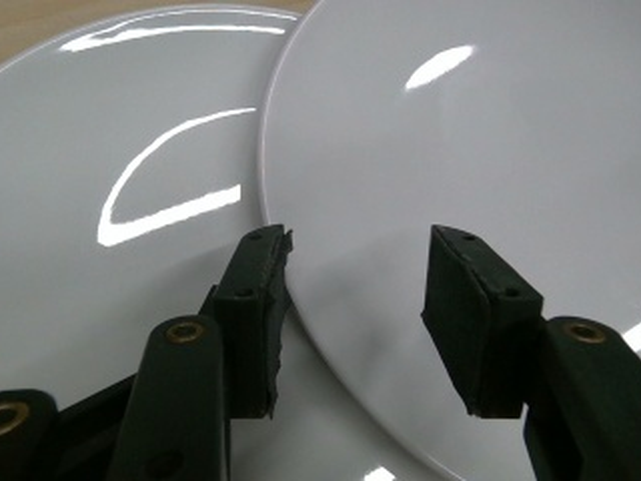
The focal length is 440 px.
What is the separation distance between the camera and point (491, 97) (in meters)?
0.193

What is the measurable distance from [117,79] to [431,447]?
0.132 meters

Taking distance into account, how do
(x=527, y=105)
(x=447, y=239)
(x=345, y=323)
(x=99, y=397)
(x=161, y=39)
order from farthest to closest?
1. (x=527, y=105)
2. (x=161, y=39)
3. (x=345, y=323)
4. (x=447, y=239)
5. (x=99, y=397)

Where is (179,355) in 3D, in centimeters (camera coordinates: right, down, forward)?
(-2.1, 1.7, 6.4)

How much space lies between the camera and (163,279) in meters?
0.117

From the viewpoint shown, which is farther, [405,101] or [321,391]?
[405,101]

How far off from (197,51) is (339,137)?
5.5cm

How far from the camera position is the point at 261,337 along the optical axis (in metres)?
0.075

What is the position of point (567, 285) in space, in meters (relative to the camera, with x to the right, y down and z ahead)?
(0.097, 0.018, 0.169)

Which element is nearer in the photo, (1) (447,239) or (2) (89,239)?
(1) (447,239)

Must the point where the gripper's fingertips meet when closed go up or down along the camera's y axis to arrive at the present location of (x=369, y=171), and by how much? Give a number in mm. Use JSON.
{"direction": "up", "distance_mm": 32}

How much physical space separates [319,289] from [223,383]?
0.189 ft

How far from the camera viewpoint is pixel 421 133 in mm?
174

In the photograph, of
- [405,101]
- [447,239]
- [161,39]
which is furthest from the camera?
[405,101]

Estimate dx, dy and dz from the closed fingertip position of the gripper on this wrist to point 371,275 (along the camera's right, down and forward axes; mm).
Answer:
(5, 3, 17)

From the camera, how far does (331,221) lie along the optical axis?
0.134 m

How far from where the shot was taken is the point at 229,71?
0.471 ft

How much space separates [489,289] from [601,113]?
0.178 m

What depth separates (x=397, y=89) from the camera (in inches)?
6.89

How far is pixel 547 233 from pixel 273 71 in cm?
12.7

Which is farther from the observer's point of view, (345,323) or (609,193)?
(609,193)

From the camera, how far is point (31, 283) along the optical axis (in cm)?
10.7

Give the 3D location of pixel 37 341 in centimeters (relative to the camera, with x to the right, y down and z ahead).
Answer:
(-6.7, 2.4, 10.3)

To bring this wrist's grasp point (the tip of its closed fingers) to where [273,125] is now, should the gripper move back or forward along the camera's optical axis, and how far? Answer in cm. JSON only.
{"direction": "forward", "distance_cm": 2.5}

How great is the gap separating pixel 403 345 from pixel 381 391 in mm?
18

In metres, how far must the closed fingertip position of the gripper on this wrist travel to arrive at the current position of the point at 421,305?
0.030

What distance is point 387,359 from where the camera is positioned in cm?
11.3
